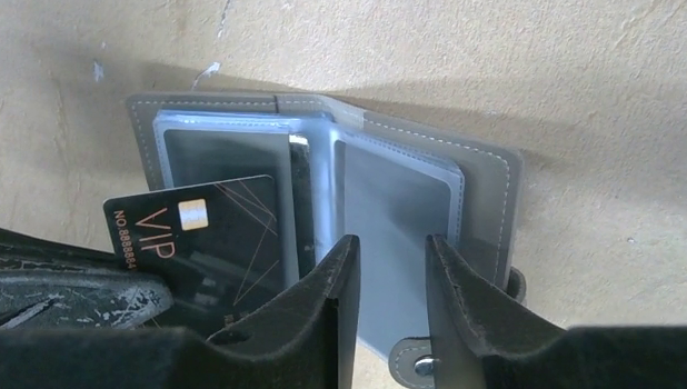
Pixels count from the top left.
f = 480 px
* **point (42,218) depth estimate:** 10 in
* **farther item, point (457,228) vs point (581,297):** Point (581,297)
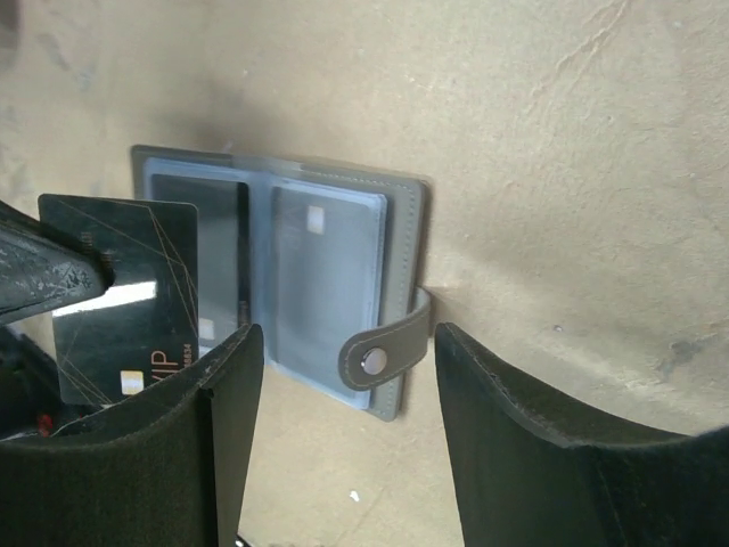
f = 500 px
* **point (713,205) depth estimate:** 5 in
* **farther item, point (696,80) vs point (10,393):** Point (10,393)
